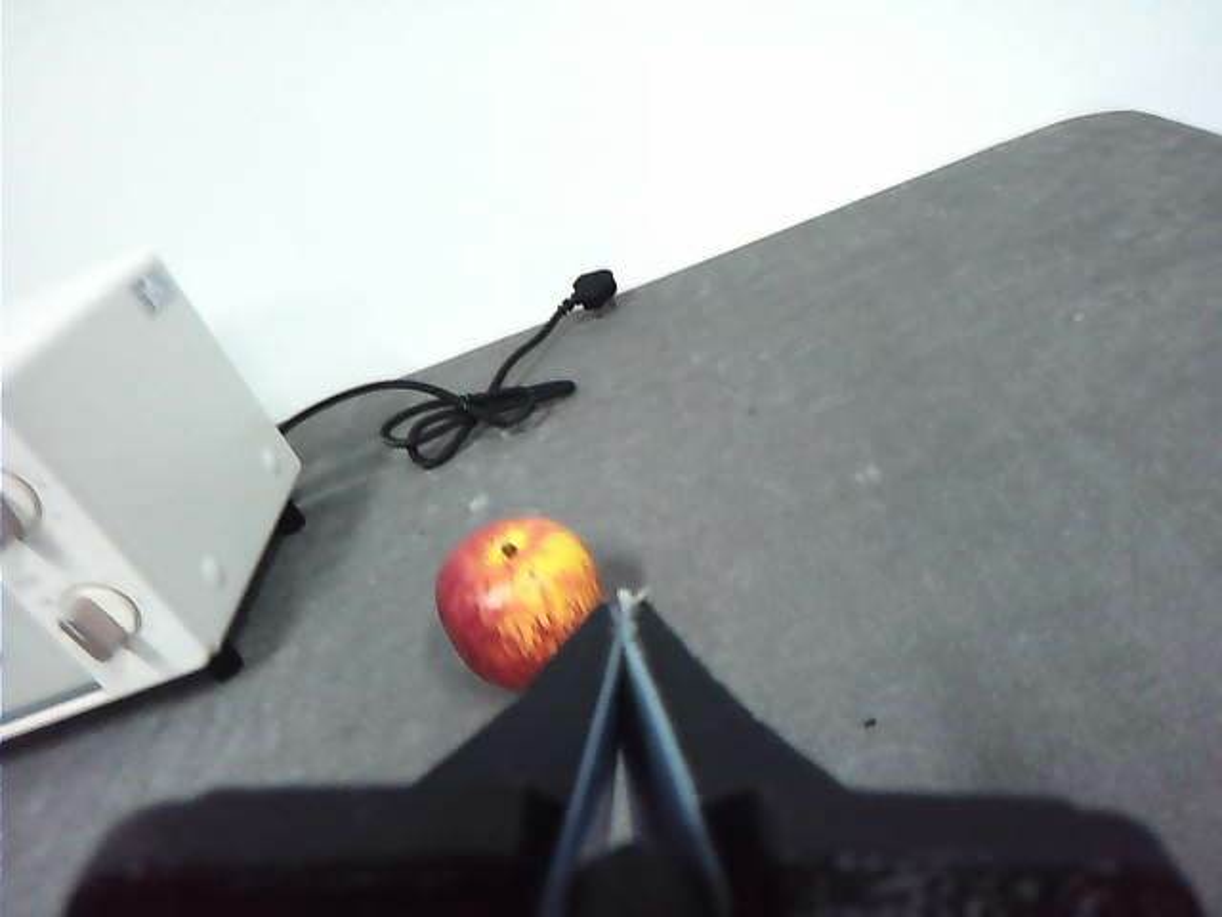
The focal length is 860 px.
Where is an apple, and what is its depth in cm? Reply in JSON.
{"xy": [512, 598], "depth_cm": 36.7}
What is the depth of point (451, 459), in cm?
62.5
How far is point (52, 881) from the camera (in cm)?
40.7
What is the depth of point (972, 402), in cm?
45.4
